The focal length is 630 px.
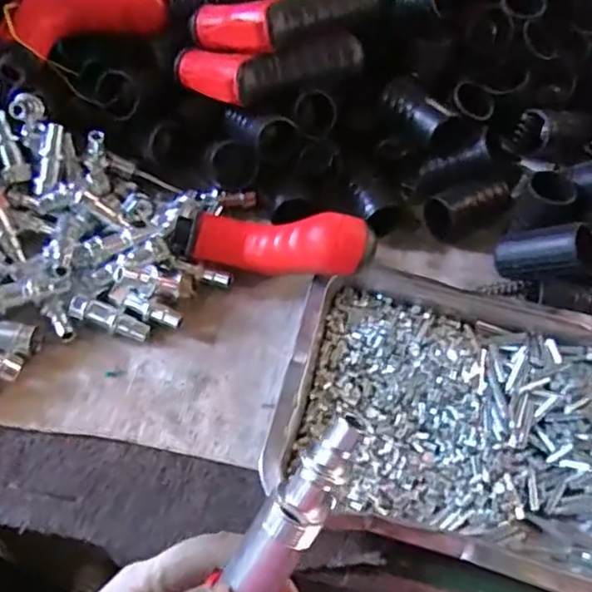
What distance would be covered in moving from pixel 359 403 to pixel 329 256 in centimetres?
9.3

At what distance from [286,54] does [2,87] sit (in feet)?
0.686

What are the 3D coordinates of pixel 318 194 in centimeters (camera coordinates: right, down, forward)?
(1.7, -7.8, 48.8)

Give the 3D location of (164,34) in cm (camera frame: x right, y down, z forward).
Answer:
(-10.4, -20.7, 50.0)

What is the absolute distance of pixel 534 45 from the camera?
1.643ft

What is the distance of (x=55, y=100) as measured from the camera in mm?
480

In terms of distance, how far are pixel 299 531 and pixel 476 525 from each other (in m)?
0.150

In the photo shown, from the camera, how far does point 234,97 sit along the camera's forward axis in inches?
17.70

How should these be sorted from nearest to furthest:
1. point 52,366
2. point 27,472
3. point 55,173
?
point 27,472 < point 52,366 < point 55,173

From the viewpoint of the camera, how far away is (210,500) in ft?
1.191

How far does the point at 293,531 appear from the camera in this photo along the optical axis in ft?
0.817

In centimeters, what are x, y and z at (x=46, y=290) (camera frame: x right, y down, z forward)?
(-16.2, -0.4, 40.9)

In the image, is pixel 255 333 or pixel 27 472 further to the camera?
pixel 255 333

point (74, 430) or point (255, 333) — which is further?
point (255, 333)

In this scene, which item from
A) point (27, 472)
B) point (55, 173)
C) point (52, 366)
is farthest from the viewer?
point (55, 173)

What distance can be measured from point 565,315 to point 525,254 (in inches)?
2.01

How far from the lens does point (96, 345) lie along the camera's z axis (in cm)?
41.4

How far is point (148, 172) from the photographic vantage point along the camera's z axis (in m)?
0.508

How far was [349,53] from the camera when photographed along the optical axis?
47.3 cm

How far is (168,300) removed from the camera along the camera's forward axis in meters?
0.436

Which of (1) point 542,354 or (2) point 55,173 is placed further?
(2) point 55,173

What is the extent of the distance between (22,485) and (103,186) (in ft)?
0.723

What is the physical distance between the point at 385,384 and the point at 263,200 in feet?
0.588
